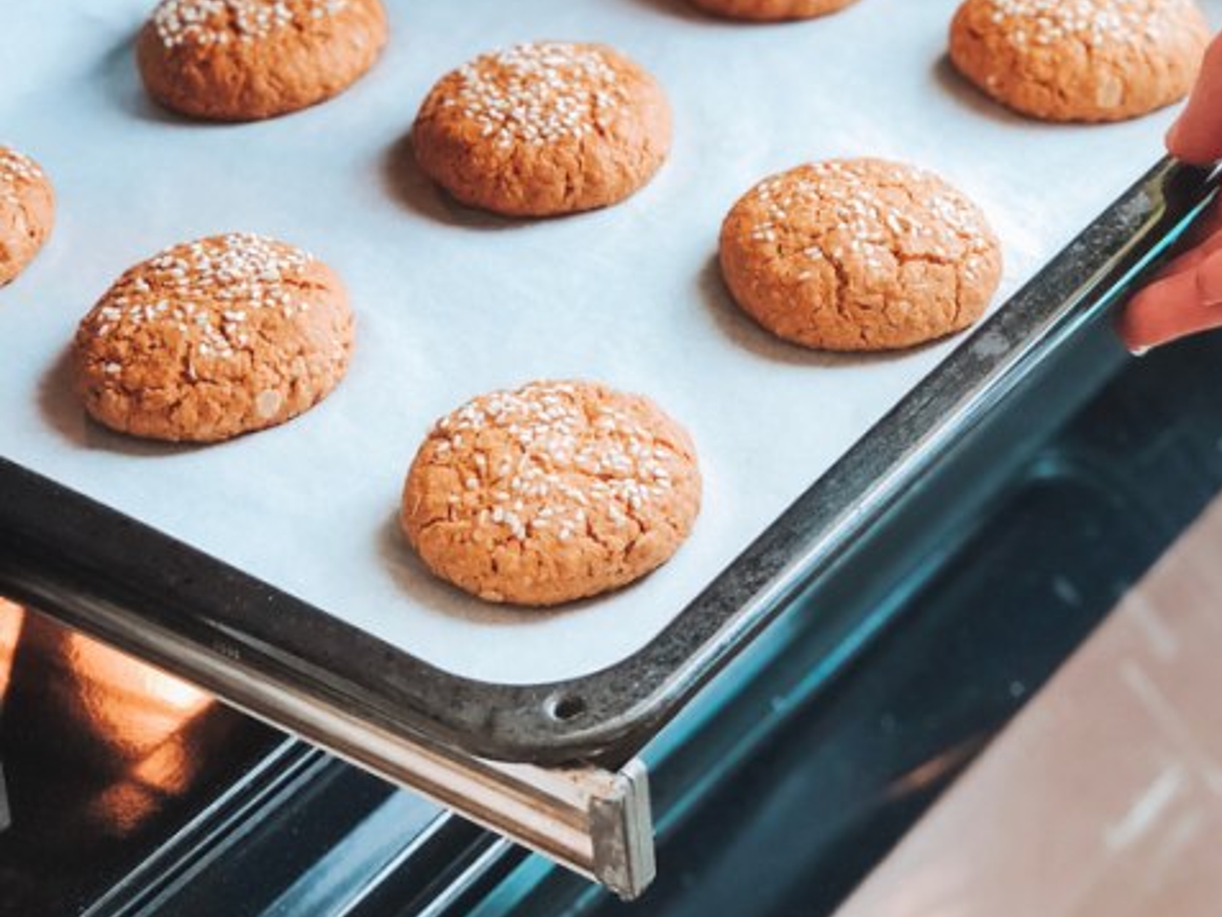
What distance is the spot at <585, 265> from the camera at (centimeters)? 95.0cm
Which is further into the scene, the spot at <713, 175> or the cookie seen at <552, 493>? the spot at <713, 175>
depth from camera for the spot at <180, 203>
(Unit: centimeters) 97.3cm
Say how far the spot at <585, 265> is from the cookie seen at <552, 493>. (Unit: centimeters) 12.8cm
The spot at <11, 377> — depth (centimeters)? 90.8cm
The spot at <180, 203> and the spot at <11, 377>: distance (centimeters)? 8.3cm
